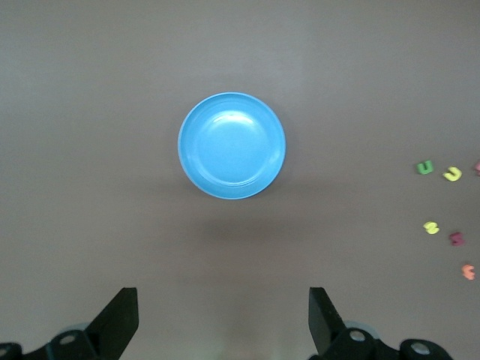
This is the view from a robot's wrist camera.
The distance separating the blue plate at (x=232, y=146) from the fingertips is 415mm.
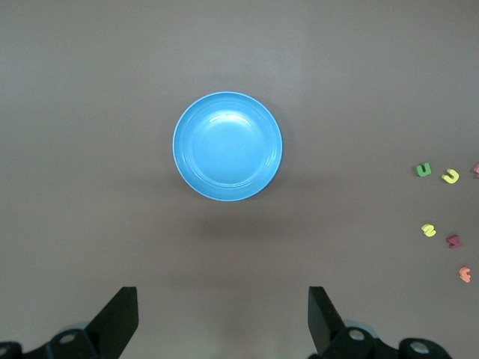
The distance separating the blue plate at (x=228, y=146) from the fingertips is 400mm.
